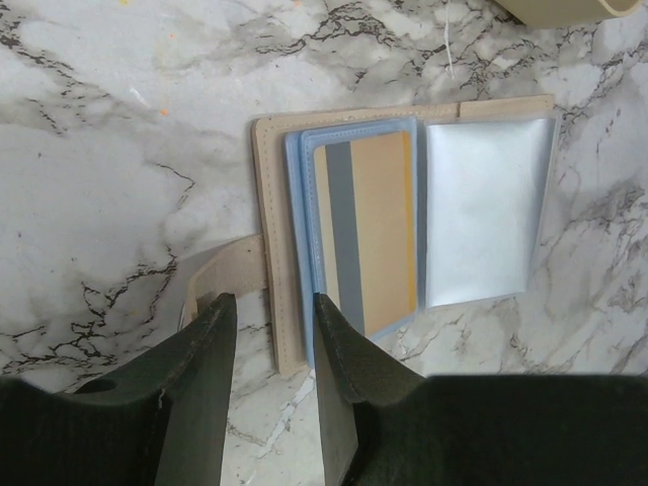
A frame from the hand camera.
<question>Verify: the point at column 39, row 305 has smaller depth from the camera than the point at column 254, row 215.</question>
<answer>yes</answer>
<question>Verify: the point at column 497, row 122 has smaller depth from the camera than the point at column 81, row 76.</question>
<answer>no</answer>
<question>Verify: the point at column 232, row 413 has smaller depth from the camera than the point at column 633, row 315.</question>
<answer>yes</answer>
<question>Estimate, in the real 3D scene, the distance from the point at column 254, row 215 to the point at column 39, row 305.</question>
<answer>about 3.0 inches</answer>
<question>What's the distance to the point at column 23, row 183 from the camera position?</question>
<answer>about 4.5 inches</answer>
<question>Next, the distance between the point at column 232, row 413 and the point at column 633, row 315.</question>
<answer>about 17.0 inches</answer>
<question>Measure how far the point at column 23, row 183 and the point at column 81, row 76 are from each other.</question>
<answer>about 1.3 inches</answer>
